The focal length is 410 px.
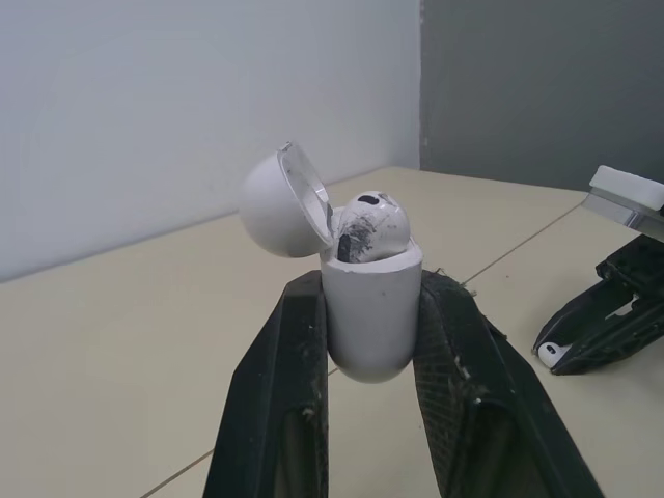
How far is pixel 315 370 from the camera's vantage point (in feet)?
0.203

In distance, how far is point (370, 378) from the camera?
0.083m

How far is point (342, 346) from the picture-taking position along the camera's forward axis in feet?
0.264

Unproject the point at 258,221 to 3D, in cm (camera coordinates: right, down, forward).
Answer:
(-1.3, -0.5, 7.3)

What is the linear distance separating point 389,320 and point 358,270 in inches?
0.47

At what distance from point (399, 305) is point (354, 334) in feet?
0.034

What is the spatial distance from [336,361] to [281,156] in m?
0.043

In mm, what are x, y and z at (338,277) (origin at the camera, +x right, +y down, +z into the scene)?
(1, 5, 75)

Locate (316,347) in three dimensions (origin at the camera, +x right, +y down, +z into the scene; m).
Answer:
(-0.003, 0.016, 0.066)

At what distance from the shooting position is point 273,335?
2.68 inches

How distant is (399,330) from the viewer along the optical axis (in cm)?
7.9

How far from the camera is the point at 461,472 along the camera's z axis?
6.6 centimetres

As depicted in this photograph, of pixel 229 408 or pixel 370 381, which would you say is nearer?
pixel 229 408

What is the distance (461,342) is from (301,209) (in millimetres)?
34

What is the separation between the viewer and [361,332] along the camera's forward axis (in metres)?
0.078

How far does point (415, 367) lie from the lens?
85mm

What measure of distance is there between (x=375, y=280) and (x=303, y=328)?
1.5cm

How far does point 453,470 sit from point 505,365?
20 mm

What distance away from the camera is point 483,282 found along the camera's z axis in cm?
40.9
